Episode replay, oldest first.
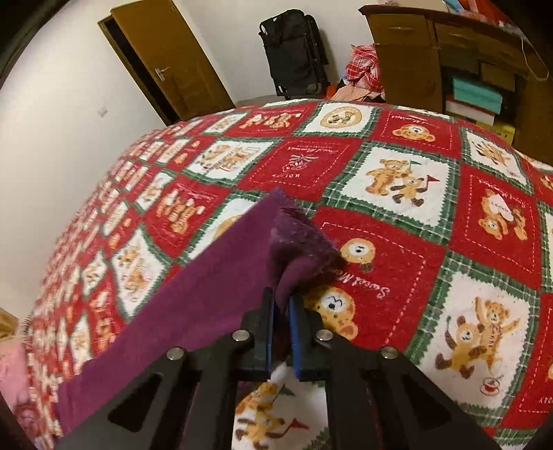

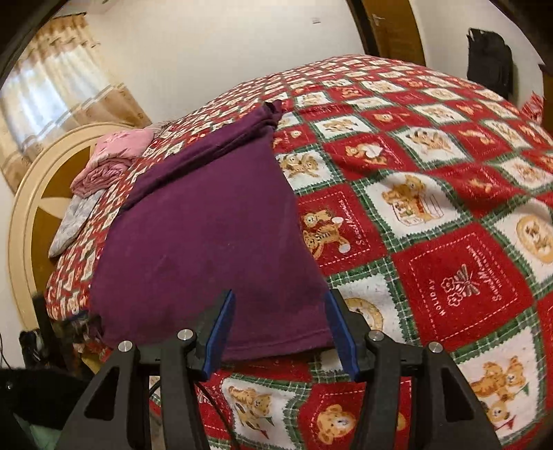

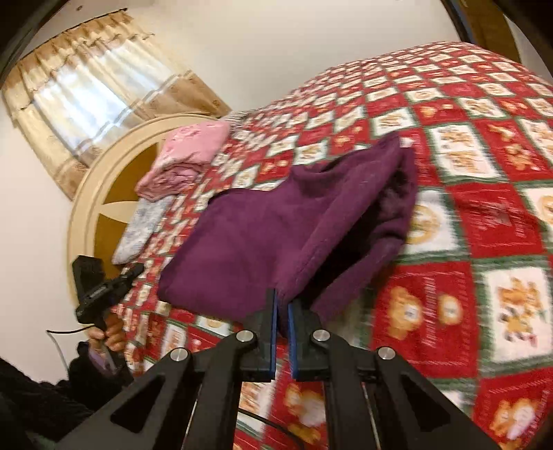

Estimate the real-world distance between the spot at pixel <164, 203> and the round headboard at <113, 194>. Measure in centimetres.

36.3 centimeters

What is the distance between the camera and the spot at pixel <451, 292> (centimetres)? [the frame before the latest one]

11.7 centimeters

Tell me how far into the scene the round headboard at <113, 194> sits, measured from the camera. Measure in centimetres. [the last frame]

92.8 centimeters

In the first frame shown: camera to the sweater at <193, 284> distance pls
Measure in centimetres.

15.6 centimeters

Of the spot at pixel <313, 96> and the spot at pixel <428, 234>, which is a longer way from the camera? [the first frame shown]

the spot at pixel <313, 96>

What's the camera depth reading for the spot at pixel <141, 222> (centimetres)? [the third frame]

99.6 centimeters

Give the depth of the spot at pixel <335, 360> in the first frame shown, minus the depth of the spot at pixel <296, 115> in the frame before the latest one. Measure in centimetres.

-31.7 centimeters

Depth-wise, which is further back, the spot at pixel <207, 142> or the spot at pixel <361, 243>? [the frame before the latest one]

the spot at pixel <207, 142>

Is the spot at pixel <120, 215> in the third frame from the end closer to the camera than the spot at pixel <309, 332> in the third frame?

nope

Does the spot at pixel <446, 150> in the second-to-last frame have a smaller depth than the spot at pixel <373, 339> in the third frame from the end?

nope

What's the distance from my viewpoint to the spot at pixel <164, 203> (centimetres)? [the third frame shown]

98.1 centimeters

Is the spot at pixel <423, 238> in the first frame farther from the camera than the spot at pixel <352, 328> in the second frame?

yep

